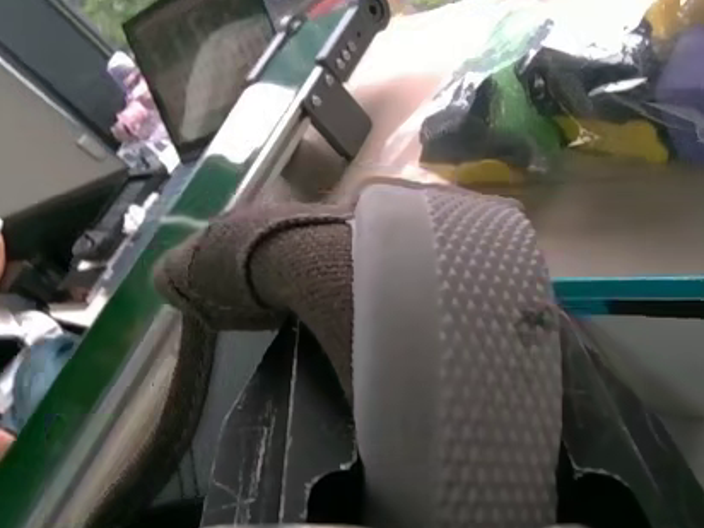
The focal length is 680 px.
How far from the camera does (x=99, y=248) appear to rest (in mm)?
1089

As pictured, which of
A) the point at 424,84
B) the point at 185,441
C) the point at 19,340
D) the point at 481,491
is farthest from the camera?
the point at 424,84

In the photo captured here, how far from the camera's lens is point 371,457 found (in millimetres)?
65

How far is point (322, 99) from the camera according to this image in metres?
0.546

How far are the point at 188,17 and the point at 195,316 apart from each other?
982 mm

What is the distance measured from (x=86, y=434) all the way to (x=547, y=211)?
30.1cm

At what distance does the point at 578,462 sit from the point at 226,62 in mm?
972

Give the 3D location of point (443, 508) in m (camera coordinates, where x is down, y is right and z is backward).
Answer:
(0.023, 0.009, -0.065)

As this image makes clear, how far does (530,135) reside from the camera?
15.30 inches

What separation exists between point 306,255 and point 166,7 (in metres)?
1.037

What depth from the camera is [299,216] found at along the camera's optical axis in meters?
0.084

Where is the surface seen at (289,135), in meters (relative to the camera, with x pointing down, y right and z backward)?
(-0.100, -0.048, -0.532)

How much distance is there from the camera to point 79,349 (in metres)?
0.470

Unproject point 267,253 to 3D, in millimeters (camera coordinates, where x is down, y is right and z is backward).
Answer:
(-1, -10, -84)

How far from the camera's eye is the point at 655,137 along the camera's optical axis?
0.342 meters

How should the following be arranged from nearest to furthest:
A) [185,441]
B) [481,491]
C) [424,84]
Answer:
[481,491]
[185,441]
[424,84]

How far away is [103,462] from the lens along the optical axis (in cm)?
40.8

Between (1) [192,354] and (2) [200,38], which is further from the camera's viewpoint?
(2) [200,38]

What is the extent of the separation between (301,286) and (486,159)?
34.5 cm

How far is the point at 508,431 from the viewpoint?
0.064 meters

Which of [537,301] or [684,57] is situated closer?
[537,301]

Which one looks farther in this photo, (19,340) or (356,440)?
(19,340)
